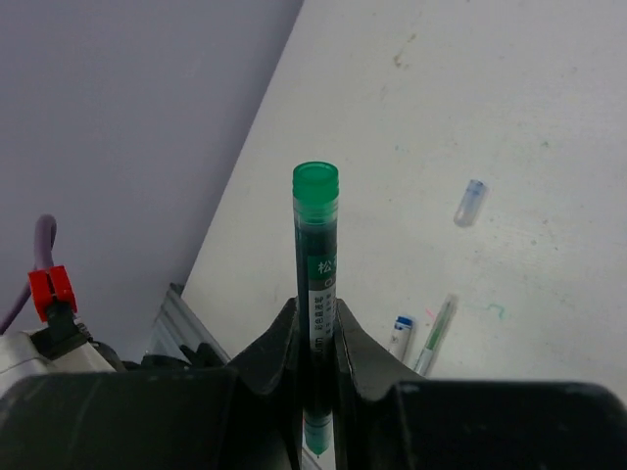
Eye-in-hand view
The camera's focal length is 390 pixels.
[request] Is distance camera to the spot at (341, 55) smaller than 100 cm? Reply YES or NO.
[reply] YES.
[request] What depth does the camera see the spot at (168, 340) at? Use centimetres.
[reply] Around 70.8 cm.
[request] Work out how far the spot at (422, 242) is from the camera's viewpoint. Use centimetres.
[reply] Around 38.4 cm.
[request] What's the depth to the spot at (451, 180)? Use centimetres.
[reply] Around 38.1 cm.
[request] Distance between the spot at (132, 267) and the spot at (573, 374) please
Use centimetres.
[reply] Around 67.8 cm.
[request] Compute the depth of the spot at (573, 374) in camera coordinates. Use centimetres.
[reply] Around 26.9 cm.
